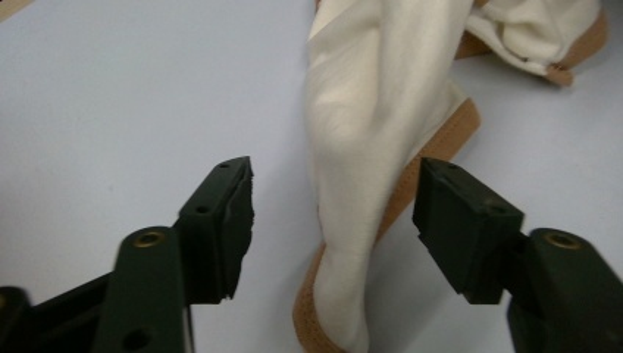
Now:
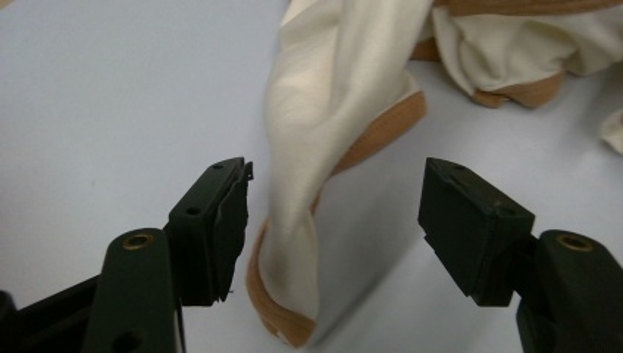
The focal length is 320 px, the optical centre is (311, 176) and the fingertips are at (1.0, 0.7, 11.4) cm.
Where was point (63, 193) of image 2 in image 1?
[79, 196]
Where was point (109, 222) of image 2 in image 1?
[125, 226]
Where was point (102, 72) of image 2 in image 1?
[119, 73]
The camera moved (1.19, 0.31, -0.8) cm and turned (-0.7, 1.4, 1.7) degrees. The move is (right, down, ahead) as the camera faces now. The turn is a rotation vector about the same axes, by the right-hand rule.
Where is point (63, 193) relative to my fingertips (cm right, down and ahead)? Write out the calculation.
Match in image 1: (79, 196)
Lens distortion: small
Corrected for the turn = (79, 196) rotated by (0.7, -1.4, -1.7) degrees = (68, 200)
Parallax in y = 200 - 193 = 7 px, too small to triangulate
Depth by eye: about 17.4 cm
Right of the camera = (x - centre x) * depth / focal length = (63 - 311) * 17.4 / 320 = -13.5 cm
Down from the camera = (y - centre y) * depth / focal length = (193 - 176) * 17.4 / 320 = 0.9 cm
From the fingertips = (right, down, depth) - fingertips = (-13.5, 0.9, 17.4) - (1.0, 0.7, 11.4) = (-14.5, 0.2, 6.0) cm
Between the fingers? no
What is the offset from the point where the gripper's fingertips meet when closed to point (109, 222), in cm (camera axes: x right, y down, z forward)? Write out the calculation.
Match in image 1: (125, 226)
Lens distortion: small
Corrected for the turn = (125, 226) rotated by (0.7, -1.4, -1.7) degrees = (116, 228)
Parallax in x = 116 - 109 = 7 px, too small to triangulate
Depth by eye: about 16.1 cm
Right of the camera = (x - centre x) * depth / focal length = (109 - 311) * 16.1 / 320 = -10.2 cm
Down from the camera = (y - centre y) * depth / focal length = (222 - 176) * 16.1 / 320 = 2.3 cm
From the fingertips = (right, down, depth) - fingertips = (-10.2, 2.3, 16.1) - (1.0, 0.7, 11.4) = (-11.2, 1.6, 4.7) cm
Between the fingers? no
